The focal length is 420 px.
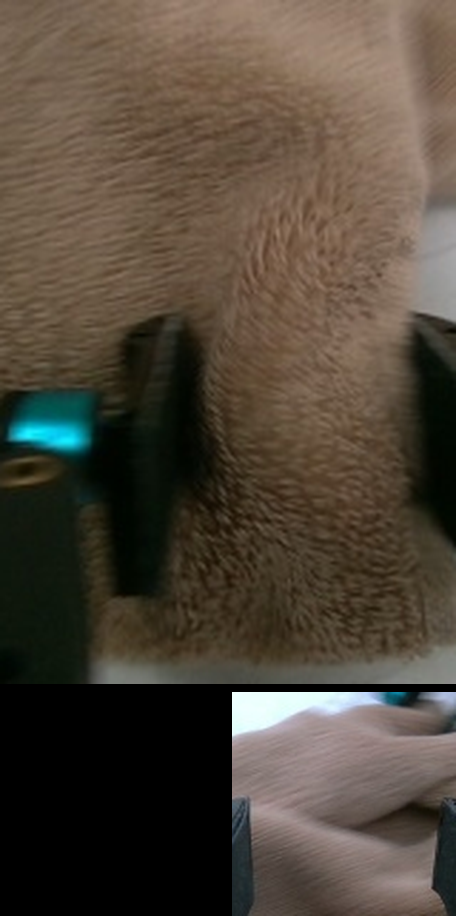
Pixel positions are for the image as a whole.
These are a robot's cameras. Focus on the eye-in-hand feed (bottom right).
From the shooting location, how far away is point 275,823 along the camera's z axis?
0.620 ft

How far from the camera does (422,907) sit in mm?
192

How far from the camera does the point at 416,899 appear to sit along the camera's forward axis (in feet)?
0.631

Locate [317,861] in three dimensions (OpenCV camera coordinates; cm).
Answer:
(-1.3, 2.6, 18.9)

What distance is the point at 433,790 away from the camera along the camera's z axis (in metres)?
0.215

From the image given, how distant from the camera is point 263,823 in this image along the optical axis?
0.618ft

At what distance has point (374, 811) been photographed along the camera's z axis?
8.41 inches

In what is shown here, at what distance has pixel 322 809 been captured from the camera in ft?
0.676

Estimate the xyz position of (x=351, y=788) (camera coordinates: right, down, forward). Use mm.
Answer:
(3, -8, 209)

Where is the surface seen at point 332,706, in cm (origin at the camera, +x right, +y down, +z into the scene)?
(-1.0, -7.3, 31.4)

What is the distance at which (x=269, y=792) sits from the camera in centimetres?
20.8

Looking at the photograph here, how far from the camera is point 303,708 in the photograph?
312mm

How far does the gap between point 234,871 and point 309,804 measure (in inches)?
4.78
